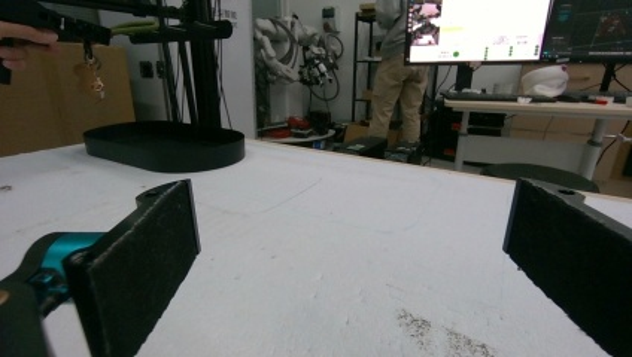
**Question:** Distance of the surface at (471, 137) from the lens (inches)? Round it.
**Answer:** Approx. 67 in.

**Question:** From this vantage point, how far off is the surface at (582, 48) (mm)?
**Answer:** Approx. 1398 mm.

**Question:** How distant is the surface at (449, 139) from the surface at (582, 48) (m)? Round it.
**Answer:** Approx. 1.32 m.

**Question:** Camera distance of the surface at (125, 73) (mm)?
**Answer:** Approx. 1864 mm.

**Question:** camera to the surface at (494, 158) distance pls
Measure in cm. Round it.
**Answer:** Approx. 171 cm.

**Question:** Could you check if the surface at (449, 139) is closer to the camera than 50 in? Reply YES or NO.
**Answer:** NO.

